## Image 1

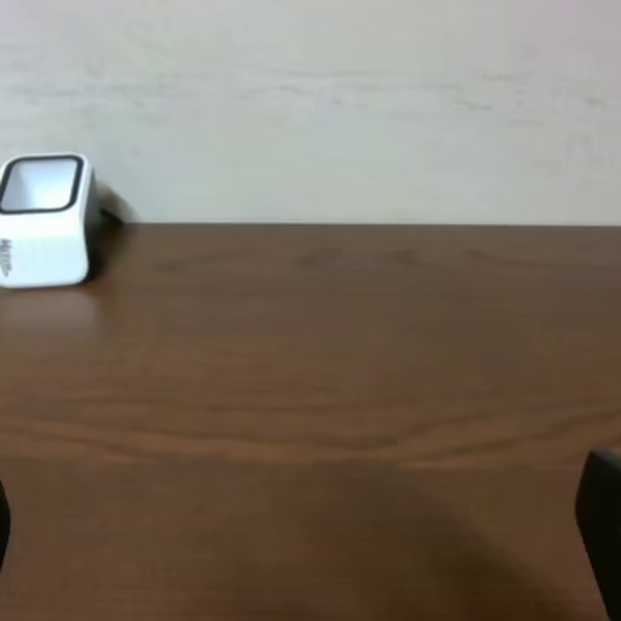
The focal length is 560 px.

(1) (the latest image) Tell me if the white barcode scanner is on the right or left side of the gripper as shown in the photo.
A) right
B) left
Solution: B
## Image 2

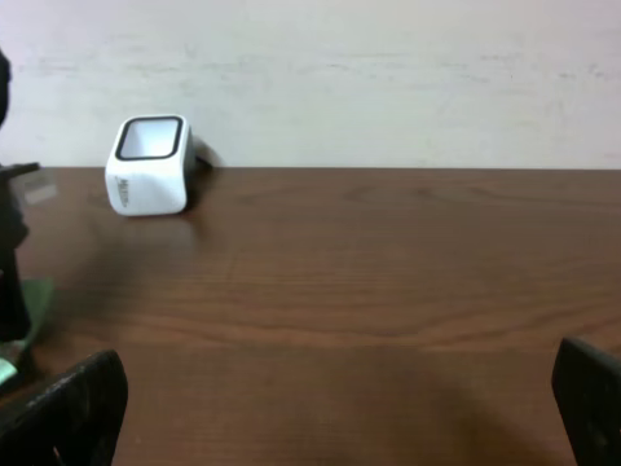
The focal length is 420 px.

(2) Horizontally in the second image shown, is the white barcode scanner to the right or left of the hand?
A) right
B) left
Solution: B
